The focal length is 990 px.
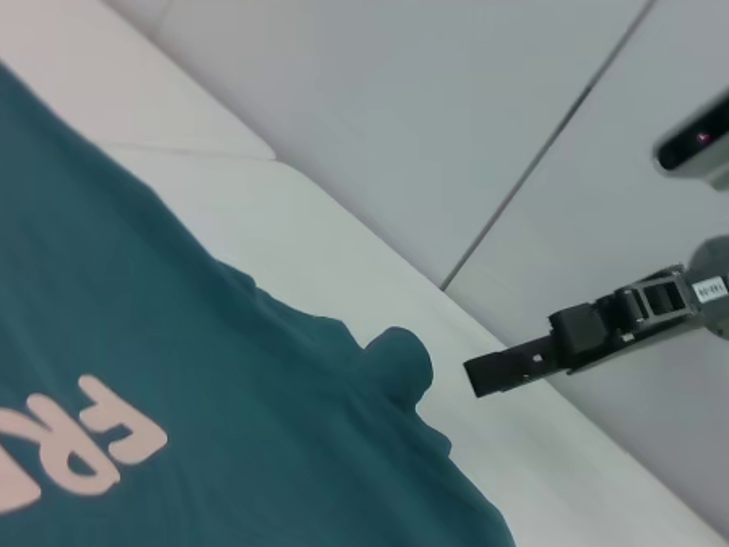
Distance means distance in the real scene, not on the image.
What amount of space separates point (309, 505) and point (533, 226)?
455 mm

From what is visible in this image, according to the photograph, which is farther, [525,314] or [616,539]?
[525,314]

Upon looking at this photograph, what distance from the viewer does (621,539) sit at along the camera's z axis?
656mm

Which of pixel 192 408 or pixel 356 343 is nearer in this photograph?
pixel 192 408

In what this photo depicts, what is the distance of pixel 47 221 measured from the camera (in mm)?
525

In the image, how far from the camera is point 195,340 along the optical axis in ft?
1.683

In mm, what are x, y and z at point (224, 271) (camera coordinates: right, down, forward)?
(-82, -1, 587)

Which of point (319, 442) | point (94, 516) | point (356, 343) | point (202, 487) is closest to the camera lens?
point (94, 516)

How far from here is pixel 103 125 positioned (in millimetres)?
704

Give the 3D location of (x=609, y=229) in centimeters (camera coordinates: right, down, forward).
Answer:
(20.5, -3.7, 82.2)

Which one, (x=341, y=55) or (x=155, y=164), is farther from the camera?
(x=341, y=55)

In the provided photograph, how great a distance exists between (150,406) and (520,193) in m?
0.483

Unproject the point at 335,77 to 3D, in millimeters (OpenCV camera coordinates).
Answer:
(-26, -177, 900)

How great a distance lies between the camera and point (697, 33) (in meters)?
0.774

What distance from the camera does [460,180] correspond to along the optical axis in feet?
2.845

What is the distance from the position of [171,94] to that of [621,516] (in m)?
0.509

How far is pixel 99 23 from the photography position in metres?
0.917

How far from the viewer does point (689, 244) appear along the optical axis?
79.9 centimetres

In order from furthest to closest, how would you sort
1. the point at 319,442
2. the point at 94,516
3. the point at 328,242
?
the point at 328,242 > the point at 319,442 > the point at 94,516

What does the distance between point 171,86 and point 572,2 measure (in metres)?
0.353

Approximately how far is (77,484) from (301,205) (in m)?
0.483

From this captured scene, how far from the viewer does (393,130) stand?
0.885m

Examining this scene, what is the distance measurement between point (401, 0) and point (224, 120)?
0.625 feet
